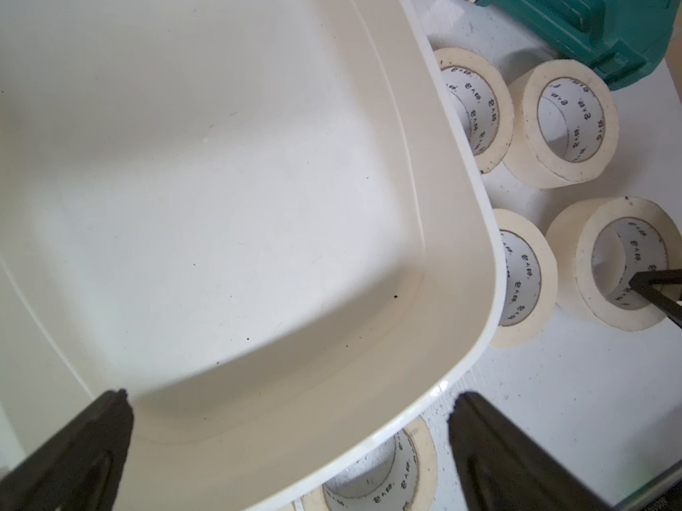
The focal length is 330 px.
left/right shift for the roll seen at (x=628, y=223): 13.1 inches right
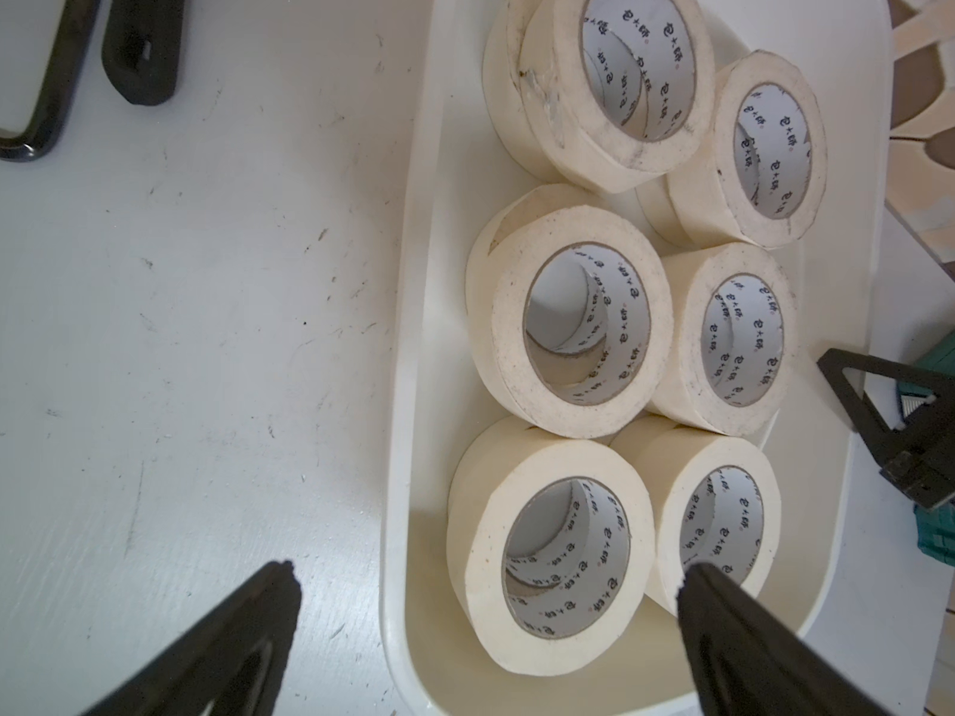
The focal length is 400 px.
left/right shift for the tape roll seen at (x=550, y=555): 1.4 inches right
